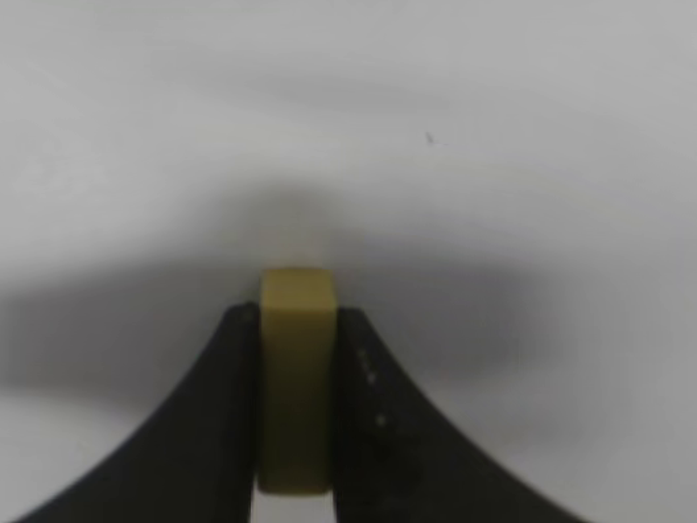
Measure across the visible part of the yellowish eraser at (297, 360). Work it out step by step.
Real size: about 3.7 cm
Edge pixels: (296, 495), (298, 268)
Size in the image = sqrt((298 - 296)^2 + (495 - 268)^2) = 227 px
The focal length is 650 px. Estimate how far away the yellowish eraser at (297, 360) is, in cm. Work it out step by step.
Depth = focal length * real size / size in the image = 650 * 3.7 / 227 = 10.6 cm
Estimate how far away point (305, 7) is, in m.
0.12
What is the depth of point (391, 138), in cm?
11.9
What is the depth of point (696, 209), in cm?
12.4
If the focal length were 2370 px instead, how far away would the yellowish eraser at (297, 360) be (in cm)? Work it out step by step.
Depth = focal length * real size / size in the image = 2370 * 3.7 / 227 = 38.6 cm
